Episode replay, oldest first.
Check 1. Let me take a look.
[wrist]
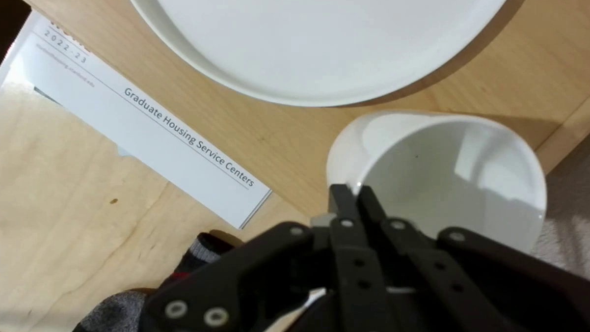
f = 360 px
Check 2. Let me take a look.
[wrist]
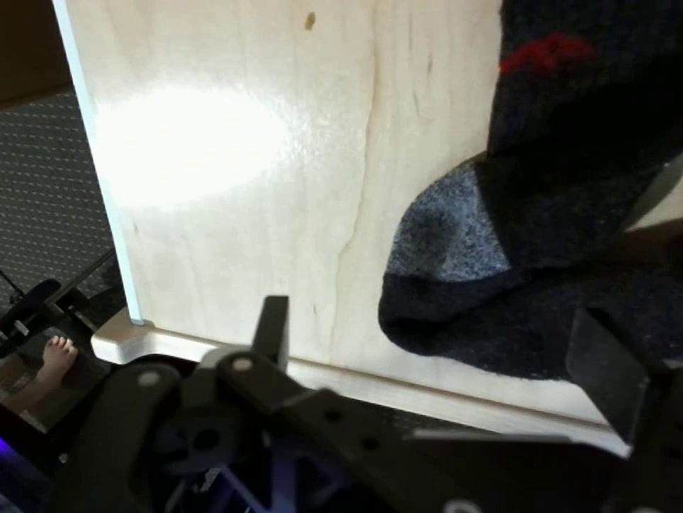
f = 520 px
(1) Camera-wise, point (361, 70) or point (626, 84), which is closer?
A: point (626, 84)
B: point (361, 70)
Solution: A
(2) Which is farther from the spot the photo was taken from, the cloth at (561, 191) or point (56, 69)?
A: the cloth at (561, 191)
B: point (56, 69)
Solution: B
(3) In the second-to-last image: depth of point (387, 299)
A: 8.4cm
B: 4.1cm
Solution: A
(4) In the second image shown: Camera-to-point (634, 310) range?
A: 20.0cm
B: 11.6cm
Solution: A
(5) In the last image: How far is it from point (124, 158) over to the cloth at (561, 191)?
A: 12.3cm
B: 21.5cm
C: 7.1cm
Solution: B
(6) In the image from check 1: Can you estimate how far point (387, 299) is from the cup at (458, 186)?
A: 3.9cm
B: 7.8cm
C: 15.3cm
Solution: C
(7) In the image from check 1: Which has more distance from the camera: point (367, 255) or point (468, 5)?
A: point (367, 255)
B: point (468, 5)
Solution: B
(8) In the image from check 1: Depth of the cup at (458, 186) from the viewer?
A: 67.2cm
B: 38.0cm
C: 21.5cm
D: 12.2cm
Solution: C
